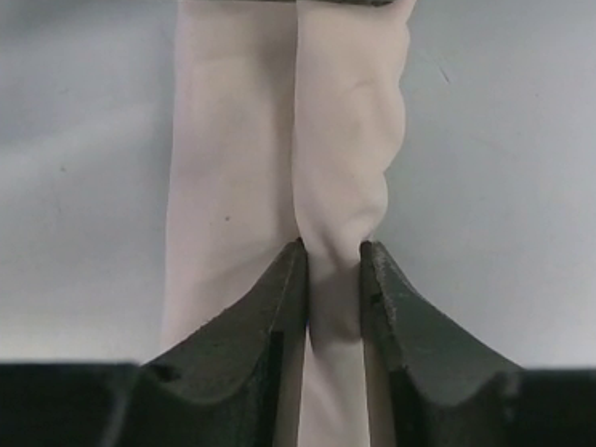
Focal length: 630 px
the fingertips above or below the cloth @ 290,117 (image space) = Below.
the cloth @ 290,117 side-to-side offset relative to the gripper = 0.4 inches left.
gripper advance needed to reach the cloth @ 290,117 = 0.7 inches.
